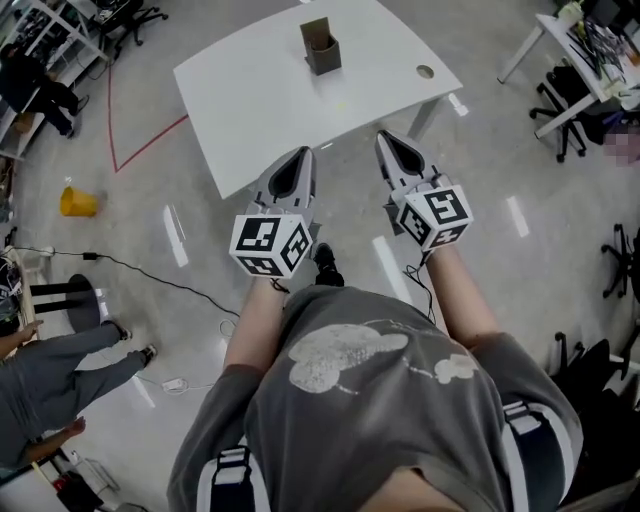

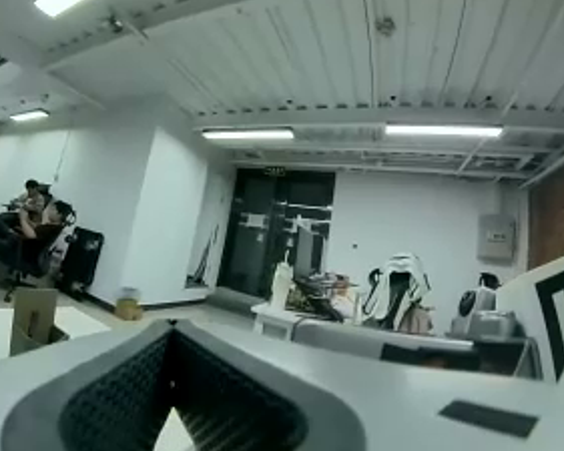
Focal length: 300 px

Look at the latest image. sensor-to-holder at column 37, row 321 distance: 0.4 metres
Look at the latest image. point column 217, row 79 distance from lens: 3.1 metres
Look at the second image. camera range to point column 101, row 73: 2.9 metres
